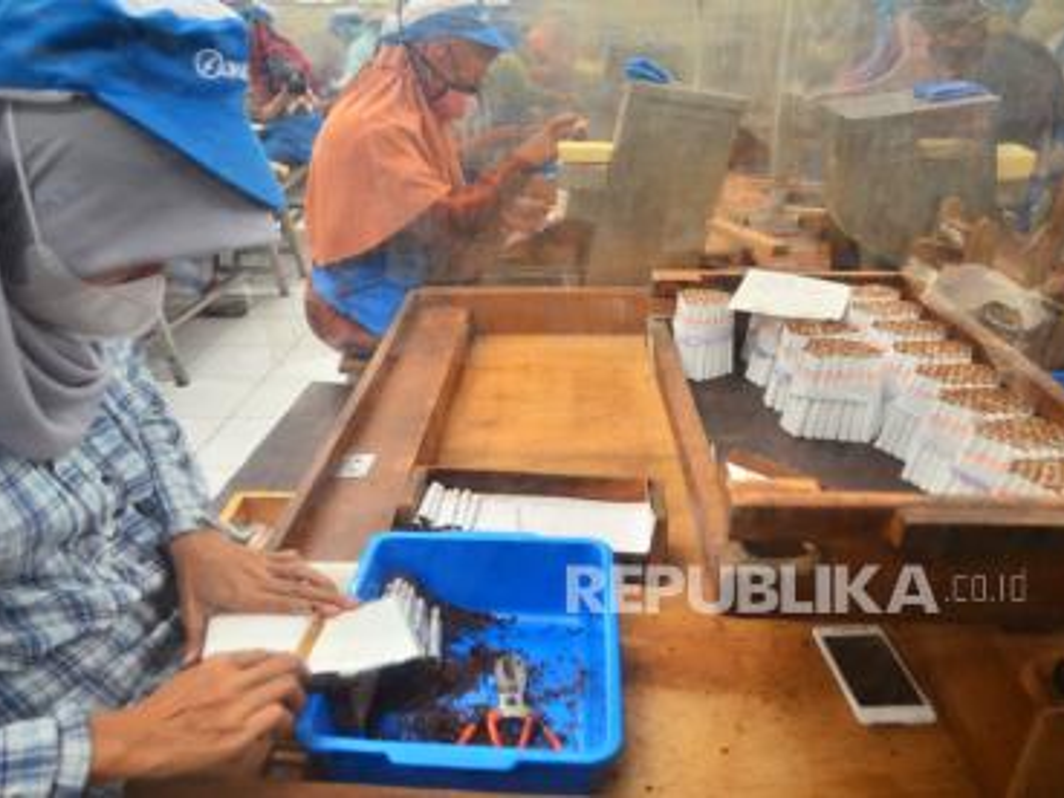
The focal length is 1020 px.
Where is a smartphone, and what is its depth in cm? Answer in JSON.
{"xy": [874, 678], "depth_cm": 88.2}
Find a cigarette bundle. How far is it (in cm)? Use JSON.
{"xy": [1062, 481], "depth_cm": 85.2}
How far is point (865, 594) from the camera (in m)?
0.859
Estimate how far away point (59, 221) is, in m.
0.733
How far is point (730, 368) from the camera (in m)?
1.309
